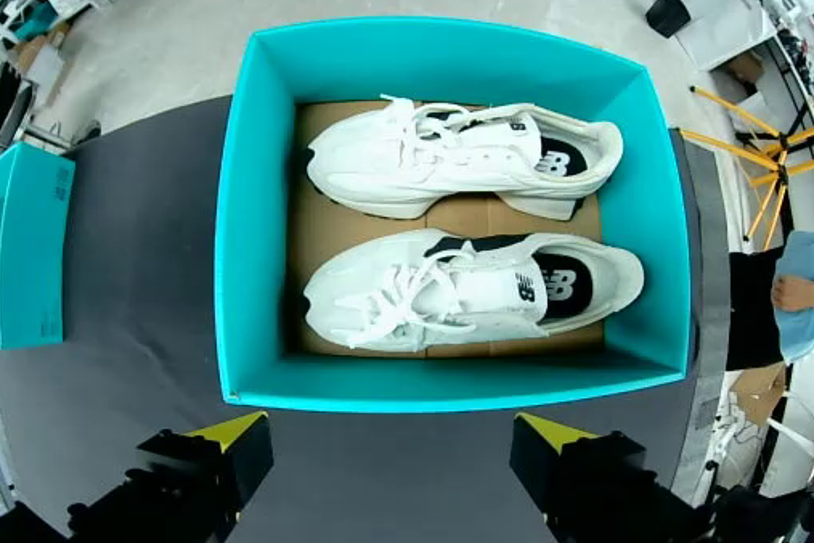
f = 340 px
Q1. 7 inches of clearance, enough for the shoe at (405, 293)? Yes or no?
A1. Yes

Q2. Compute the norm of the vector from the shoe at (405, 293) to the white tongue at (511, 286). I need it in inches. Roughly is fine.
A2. 3

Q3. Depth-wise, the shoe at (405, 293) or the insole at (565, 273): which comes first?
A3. shoe

